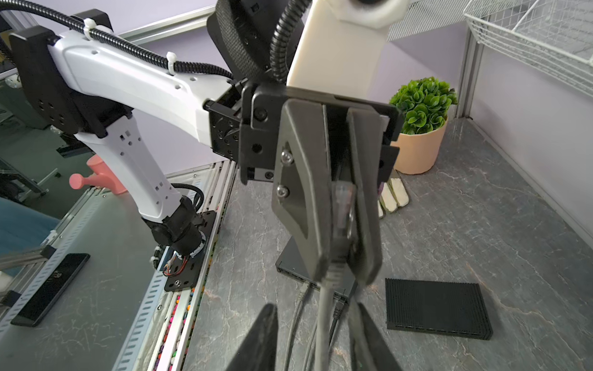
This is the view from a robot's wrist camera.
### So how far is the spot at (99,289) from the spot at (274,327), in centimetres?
About 70.7 cm

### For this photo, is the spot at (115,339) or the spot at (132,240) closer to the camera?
The spot at (115,339)

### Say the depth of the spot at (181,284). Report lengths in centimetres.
About 54.7 cm

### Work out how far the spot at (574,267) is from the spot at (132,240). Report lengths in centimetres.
About 94.1 cm

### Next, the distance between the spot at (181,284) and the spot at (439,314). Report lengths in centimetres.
About 49.6 cm

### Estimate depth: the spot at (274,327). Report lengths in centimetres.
About 9.4 cm

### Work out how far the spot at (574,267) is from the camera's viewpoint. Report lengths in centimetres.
About 36.1 cm

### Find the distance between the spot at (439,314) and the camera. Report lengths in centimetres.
About 35.4 cm

